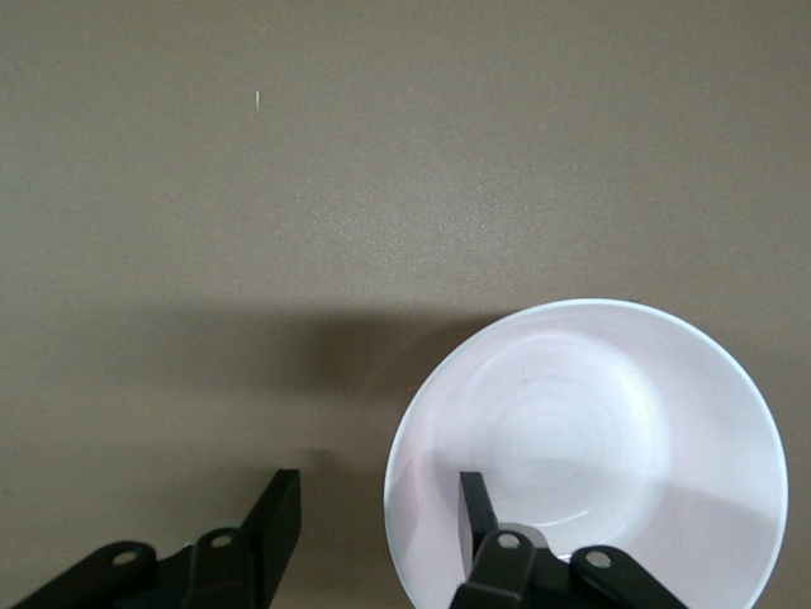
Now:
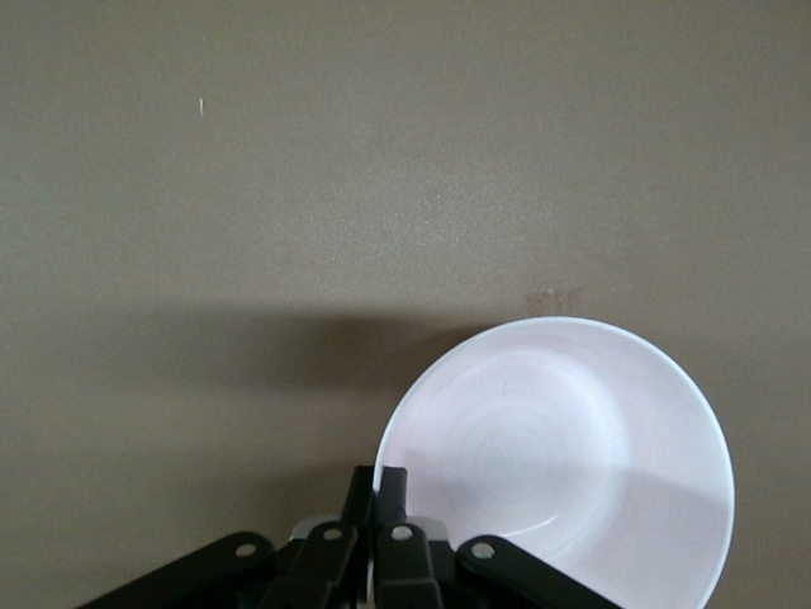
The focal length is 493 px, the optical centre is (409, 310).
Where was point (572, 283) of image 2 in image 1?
[630, 294]
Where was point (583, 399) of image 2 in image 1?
[637, 413]
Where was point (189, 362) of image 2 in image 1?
[234, 360]
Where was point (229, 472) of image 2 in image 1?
[270, 475]
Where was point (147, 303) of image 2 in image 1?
[194, 299]
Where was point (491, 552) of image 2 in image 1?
on the gripper
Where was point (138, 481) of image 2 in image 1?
[177, 481]
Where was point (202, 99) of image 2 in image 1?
[258, 92]
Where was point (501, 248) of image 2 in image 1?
[558, 254]
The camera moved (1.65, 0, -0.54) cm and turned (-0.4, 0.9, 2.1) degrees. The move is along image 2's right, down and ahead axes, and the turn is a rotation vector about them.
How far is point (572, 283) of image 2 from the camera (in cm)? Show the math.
Match in image 1: (630, 294)
Lens distortion: small
With the camera's turn undone = (630, 294) rotated by (0.4, -0.9, -2.1) degrees = (620, 283)
Shift in x = 620 - 572 = 48 px
Pixels from centre = 620 - 409 = 211 px
Depth = (focal length · move right - pixels from centre · move ahead) / shift = (493 · 1.65 - 211 · (-0.54)) / 48 = (813.45 - (-113.94)) / 48 = 927.39 / 48 = 19.3 cm
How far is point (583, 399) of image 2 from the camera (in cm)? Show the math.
Match in image 1: (637, 413)
Lens distortion: small
With the camera's turn undone = (637, 413) rotated by (0.4, -0.9, -2.1) degrees = (631, 400)
Shift in x = 631 - 583 = 48 px
Pixels from centre = 631 - 409 = 222 px
Depth = (focal length · move right - pixels from centre · move ahead) / shift = (493 · 1.65 - 222 · (-0.54)) / 48 = (813.45 - (-119.88)) / 48 = 933.33 / 48 = 19.4 cm
